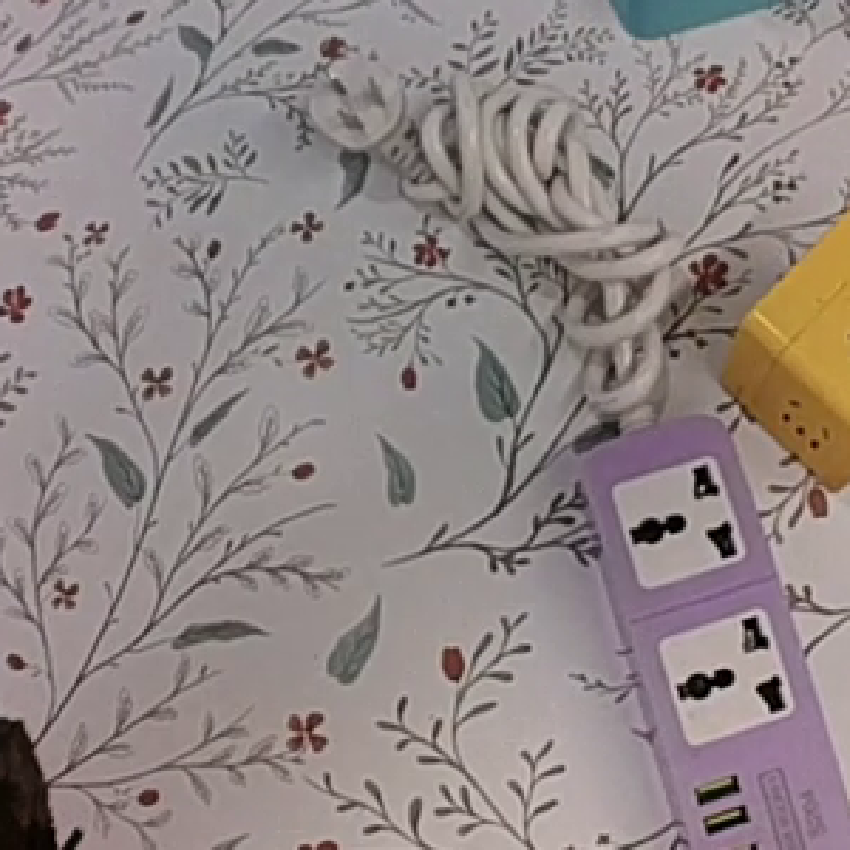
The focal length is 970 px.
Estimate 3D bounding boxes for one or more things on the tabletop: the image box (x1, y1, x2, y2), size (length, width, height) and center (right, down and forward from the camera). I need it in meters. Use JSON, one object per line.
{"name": "white coiled cable", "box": [309, 68, 683, 428], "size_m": [0.163, 0.066, 0.046], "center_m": [0.035, -0.075, 0.330]}

